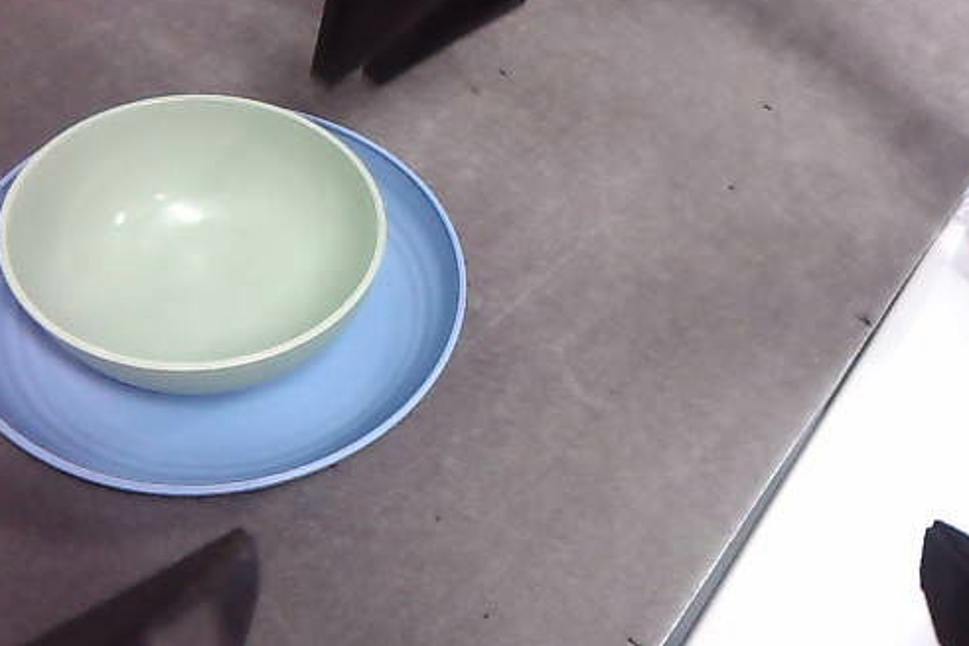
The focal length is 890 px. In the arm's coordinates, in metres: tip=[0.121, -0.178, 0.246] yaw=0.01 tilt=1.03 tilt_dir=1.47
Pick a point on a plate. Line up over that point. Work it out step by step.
Plate: pixel (202, 433)
Going straight down, the gripper lands: below the image
Error right in the image ≈ -0.120 m
Error up in the image ≈ 0.138 m
Image right, in the arm's axes = (cos(yaw), sin(yaw)) = (cos(0.01), sin(0.01)) = (1.000, 0.010)
Image up, in the arm's axes = (-sin(yaw), cos(yaw)) = (-0.010, 1.000)
Move = error right × image right + error up × image up = -0.120 × (1.000, 0.010) + 0.138 × (-0.010, 1.000) = (-0.121, 0.137) m
Target = tip + move = (0.121, -0.178) + (-0.121, 0.137) = (0.000, -0.041) m
Distance to move = √((-0.121)² + 0.137²) = 0.183 m
Lined up before the move (within 0.02 m)? 0.183 ≥ 0.02, so no
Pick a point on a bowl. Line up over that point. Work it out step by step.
Bowl: pixel (190, 234)
Going straight down, the gripper lands: below the image
Error right in the image ≈ -0.149 m
Error up in the image ≈ 0.239 m
Image right, in the arm's axes = (cos(yaw), sin(yaw)) = (cos(0.01), sin(0.01)) = (1.000, 0.010)
Image up, in the arm's axes = (-sin(yaw), cos(yaw)) = (-0.010, 1.000)
Move = error right × image right + error up × image up = -0.149 × (1.000, 0.010) + 0.239 × (-0.010, 1.000) = (-0.151, 0.238) m
Target = tip + move = (0.121, -0.178) + (-0.151, 0.238) = (-0.030, 0.060) m
Distance to move = √((-0.151)² + 0.238²) = 0.282 m
Lined up before the move (within 0.02 m)? 0.282 ≥ 0.02, so no
